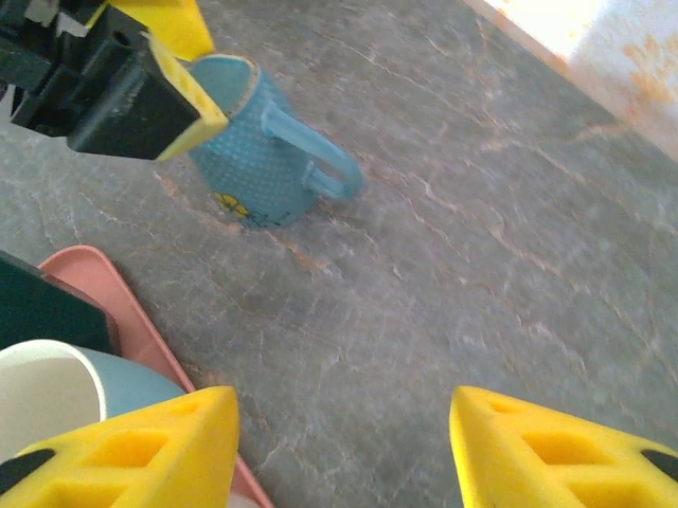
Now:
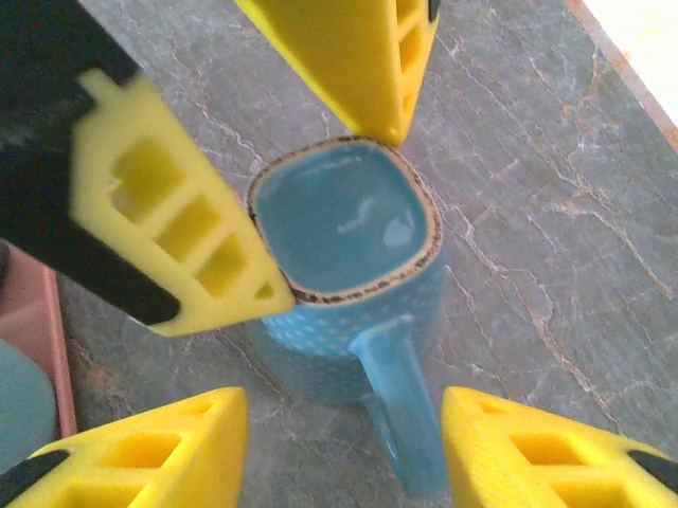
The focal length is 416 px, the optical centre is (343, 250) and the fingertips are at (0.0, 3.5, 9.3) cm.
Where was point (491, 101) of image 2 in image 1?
[412, 86]
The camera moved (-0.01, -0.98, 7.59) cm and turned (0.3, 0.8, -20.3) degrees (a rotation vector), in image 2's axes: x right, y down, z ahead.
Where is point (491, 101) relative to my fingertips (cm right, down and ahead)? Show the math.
Match in image 1: (412, 86)
Lens distortion: small
With the camera's turn undone = (412, 86) rotated by (-0.3, -0.8, 20.3) degrees = (458, 122)
Shift in x = 458 - 491 = -33 px
Pixels from centre = 458 - 343 = 115 px
Depth = (focal length * move right - pixels from centre * move ahead) / shift = (416 * (-0.01) - 115 * 7.59) / (-33) = (-4.16 - 872.85) / (-33) = -877.01 / (-33) = 26.6 cm
Right of the camera ≈ 9.5 cm
Down from the camera ≈ -9.7 cm
Offset = (right, down, depth) - fingertips = (9.5, -9.7, 26.6) - (0.0, 3.5, 9.3) = (9.5, -13.2, 17.3) cm
Between the fingers? no
